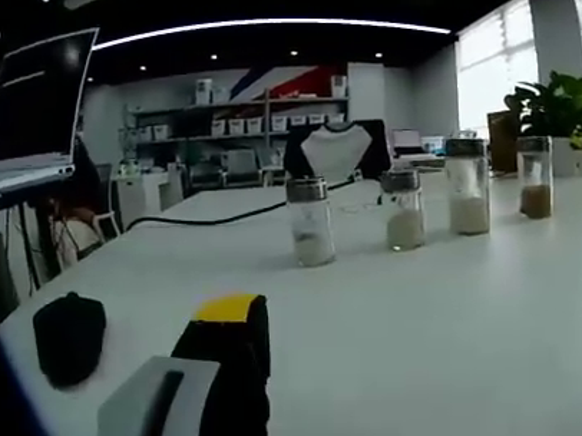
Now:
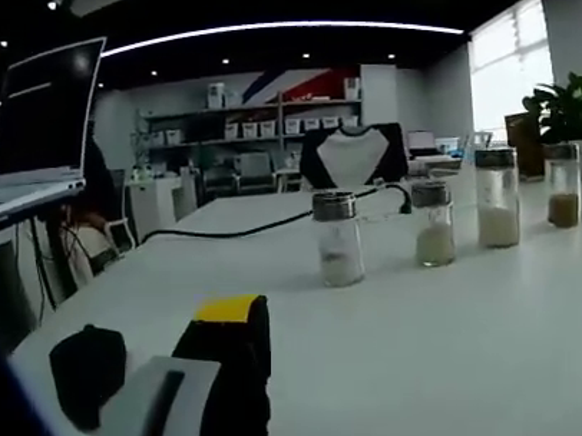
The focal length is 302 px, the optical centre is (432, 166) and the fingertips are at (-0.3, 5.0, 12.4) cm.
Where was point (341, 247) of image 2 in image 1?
[313, 228]
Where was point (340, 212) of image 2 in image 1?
[312, 194]
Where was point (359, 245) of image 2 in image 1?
[329, 226]
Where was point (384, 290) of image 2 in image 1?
[356, 272]
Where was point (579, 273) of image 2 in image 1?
[556, 264]
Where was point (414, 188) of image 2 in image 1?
[386, 175]
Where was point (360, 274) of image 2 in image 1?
[331, 255]
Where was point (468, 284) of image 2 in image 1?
[438, 269]
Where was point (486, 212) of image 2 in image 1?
[459, 202]
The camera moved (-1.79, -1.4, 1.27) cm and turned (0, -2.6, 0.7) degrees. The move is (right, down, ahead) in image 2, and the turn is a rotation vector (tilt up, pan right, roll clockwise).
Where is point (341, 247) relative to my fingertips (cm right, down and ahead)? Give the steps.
Same point in image 1: (313, 228)
Lens distortion: small
With the camera's turn undone = (313, 228) rotated by (0, 2.6, -0.7) degrees = (329, 228)
Parallax in y = 228 − 247 = -19 px
Pixels from centre = 228 − 166 = 62 px
Depth = (focal length × move down − pixels from centre × move ahead) / parallax = (302 × (-1.4) − 62 × 1.27) / (-19) = (-422.8 − 78.74) / (-19) = -501.54 / (-19) = 26.4 cm
Right of the camera ≈ -8.4 cm
Down from the camera ≈ 7.5 cm
From the fingertips = (right, down, depth) − fingertips = (-8.4, 7.5, 26.4) − (-0.3, 5.0, 12.4) = (-8.1, 2.5, 14.0) cm
Would closing now pinch that exact spot? no
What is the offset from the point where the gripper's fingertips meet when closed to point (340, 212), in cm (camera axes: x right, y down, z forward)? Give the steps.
Same point in image 1: (312, 194)
Lens distortion: small
With the camera's turn undone = (312, 194) rotated by (0, 2.6, -0.7) degrees = (328, 195)
Parallax in y = 195 − 212 = -17 px
Pixels from centre = 195 − 166 = 29 px
Depth = (focal length × move down − pixels from centre × move ahead) / parallax = (302 × (-1.4) − 29 × 1.27) / (-17) = (-422.8 − 36.83) / (-17) = -459.63 / (-17) = 27.0 cm
Right of the camera ≈ -8.7 cm
Down from the camera ≈ 4.4 cm
From the fingertips = (right, down, depth) − fingertips = (-8.7, 4.4, 27.0) − (-0.3, 5.0, 12.4) = (-8.4, -0.6, 14.6) cm
Would closing now pinch that exact spot? no
